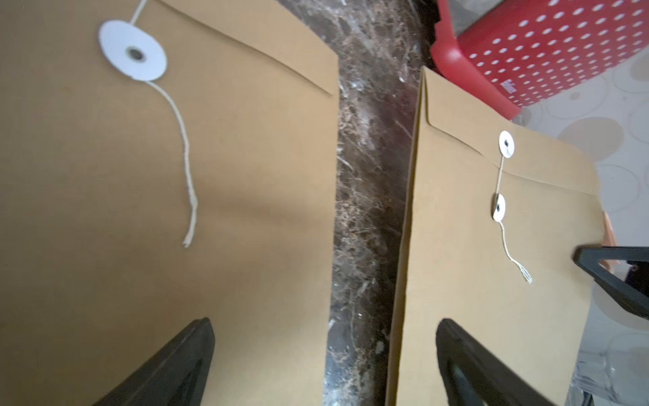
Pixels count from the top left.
[request] How far is the paper near (104, 285) laterally from where the fingertips are?
a. 8.4 cm to the right
b. 8.4 cm to the left
[reply] b
[request] camera image wise should i go up or down to be aiming at the paper near (104, 285)
a. down
b. up
[reply] b
